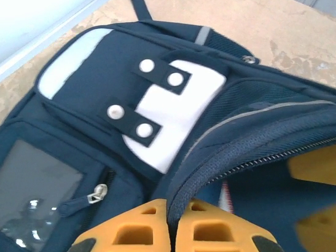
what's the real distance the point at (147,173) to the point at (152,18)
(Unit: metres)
0.331 m

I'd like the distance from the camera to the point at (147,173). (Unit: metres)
0.225 m

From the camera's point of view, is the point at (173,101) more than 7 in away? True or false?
true

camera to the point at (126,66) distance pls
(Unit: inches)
10.8 in

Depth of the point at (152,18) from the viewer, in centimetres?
44.5 cm

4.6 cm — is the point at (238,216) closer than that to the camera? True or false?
false

